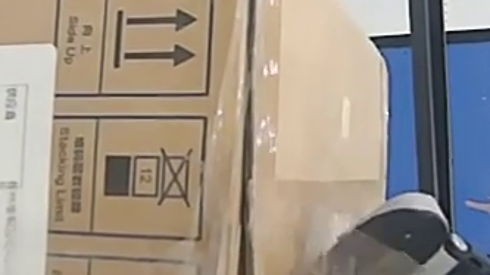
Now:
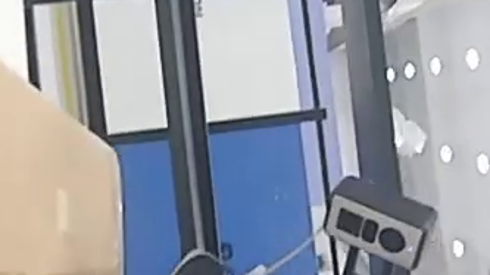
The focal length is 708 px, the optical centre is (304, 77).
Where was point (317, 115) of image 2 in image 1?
out of view
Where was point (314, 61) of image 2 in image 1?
out of view
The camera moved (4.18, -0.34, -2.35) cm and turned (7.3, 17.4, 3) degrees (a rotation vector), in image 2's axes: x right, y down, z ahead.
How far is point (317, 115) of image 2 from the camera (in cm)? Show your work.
In image 1: out of view, so can't triangulate
Estimated depth ≈ 327.0 cm
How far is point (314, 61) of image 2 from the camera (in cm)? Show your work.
In image 1: out of view, so can't triangulate
Estimated depth ≈ 331.5 cm
